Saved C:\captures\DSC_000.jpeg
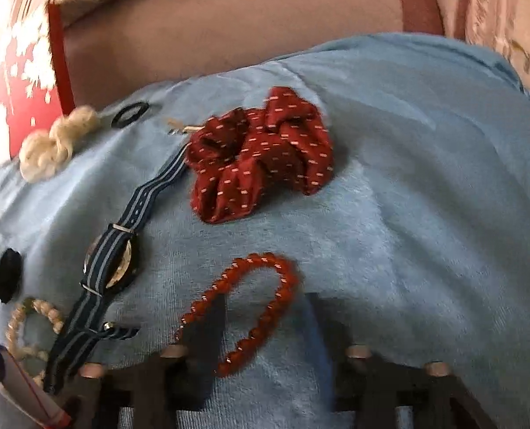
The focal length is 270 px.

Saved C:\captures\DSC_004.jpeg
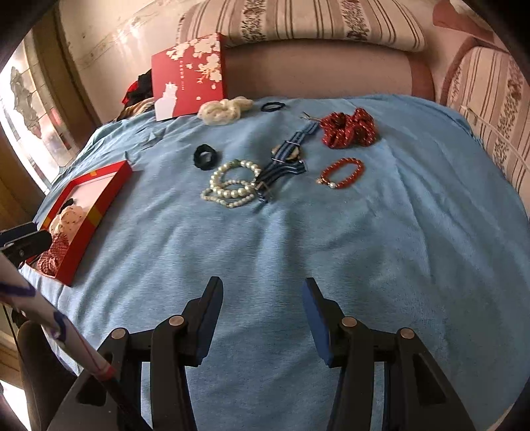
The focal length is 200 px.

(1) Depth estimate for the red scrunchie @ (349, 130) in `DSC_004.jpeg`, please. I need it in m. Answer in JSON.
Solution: {"estimate_m": 0.255}
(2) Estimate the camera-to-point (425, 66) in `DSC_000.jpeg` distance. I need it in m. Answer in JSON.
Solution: {"estimate_m": 0.265}
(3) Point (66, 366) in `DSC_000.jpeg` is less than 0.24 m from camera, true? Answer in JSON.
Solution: {"estimate": true}
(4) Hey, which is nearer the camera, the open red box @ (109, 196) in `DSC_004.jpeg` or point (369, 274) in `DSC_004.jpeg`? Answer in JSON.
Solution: {"estimate": "point (369, 274) in `DSC_004.jpeg`"}
